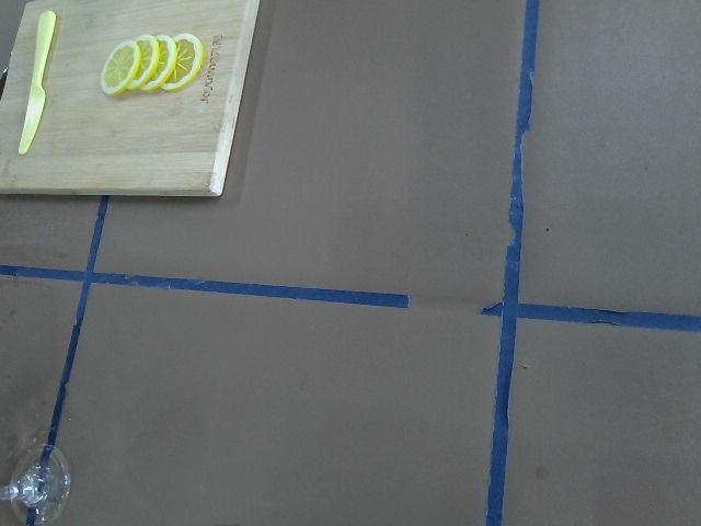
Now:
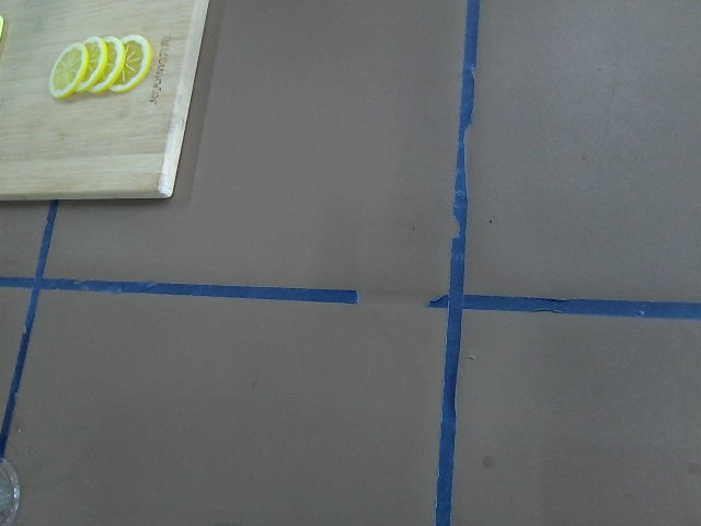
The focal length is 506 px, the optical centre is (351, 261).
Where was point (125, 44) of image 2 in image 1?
[177, 42]
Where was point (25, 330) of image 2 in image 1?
[76, 322]
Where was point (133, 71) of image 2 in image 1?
[184, 70]
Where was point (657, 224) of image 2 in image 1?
out of view
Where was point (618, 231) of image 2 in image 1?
[681, 244]
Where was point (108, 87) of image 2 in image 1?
[160, 85]
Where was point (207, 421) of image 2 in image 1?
[255, 419]
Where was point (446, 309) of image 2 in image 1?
[499, 317]
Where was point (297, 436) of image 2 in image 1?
[345, 438]
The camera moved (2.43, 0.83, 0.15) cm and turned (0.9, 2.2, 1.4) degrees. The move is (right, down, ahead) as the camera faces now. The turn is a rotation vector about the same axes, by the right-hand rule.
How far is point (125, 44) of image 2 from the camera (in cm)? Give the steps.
Match in image 1: (177, 42)
Lens distortion: small
Without the rotation = (177, 42) rotated by (-0.9, -2.2, -1.4) degrees = (151, 53)
Parallax in x = 151 − 125 = 26 px
Pixels from centre = 151 − 351 = -200 px
Depth = (focal length × move right − pixels from centre × move ahead) / parallax = (506 × 2.43 − (-200) × 0.15) / 26 = (1229.58 − (-30)) / 26 = 1259.58 / 26 = 48.4 cm
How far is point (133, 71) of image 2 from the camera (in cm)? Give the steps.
Match in image 1: (184, 70)
Lens distortion: small
Without the rotation = (184, 70) rotated by (-0.9, -2.2, -1.4) degrees = (159, 81)
Parallax in x = 159 − 133 = 26 px
Pixels from centre = 159 − 351 = -192 px
Depth = (focal length × move right − pixels from centre × move ahead) / parallax = (506 × 2.43 − (-192) × 0.15) / 26 = (1229.58 − (-28.8)) / 26 = 1258.38 / 26 = 48.4 cm
